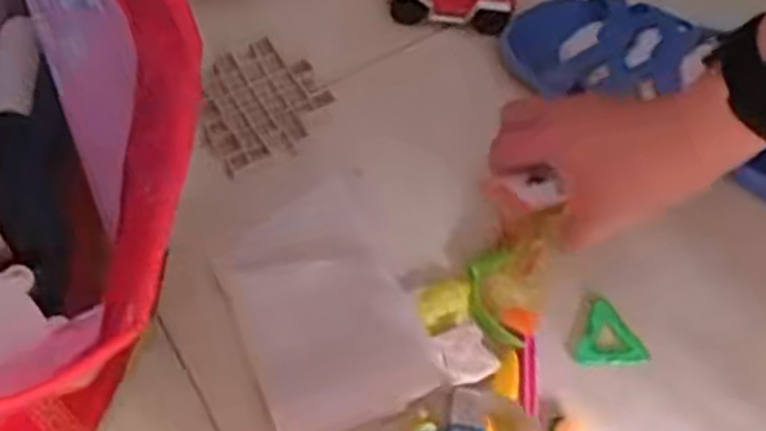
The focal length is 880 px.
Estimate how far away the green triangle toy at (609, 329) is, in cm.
53.8
